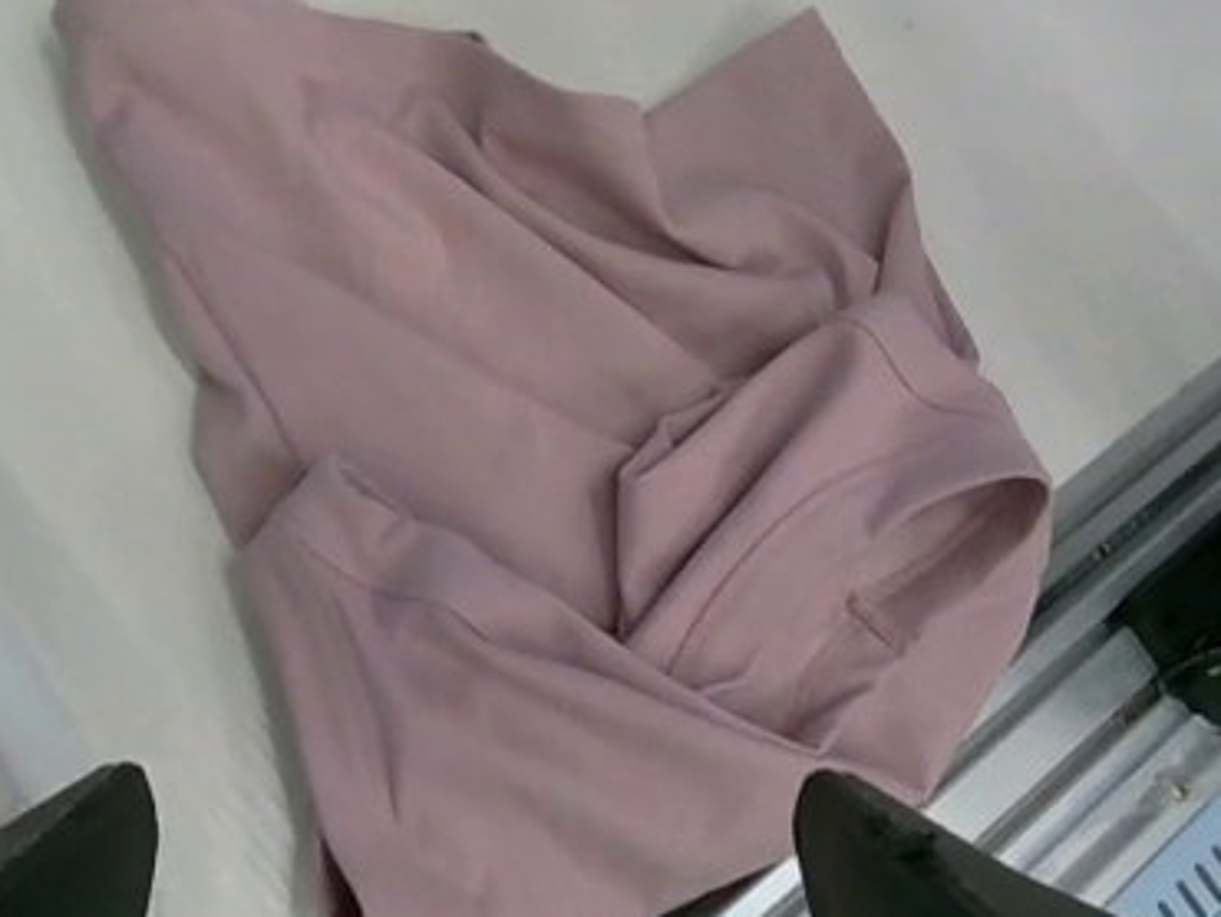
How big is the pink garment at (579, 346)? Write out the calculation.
True size ≈ 29.2 cm
Edges: (491, 49), (738, 877)
Size in the image = √((738 - 491)² + (877 - 49)²) = 864 px
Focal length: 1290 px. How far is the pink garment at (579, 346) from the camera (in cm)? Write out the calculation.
Depth = focal length × true size / size in the image = 1290 × 29.2 / 864 = 43.6 cm
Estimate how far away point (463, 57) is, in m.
0.451
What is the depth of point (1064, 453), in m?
0.502
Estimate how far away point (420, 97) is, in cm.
45.8
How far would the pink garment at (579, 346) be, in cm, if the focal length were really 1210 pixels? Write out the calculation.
Depth = focal length × true size / size in the image = 1210 × 29.2 / 864 = 40.9 cm
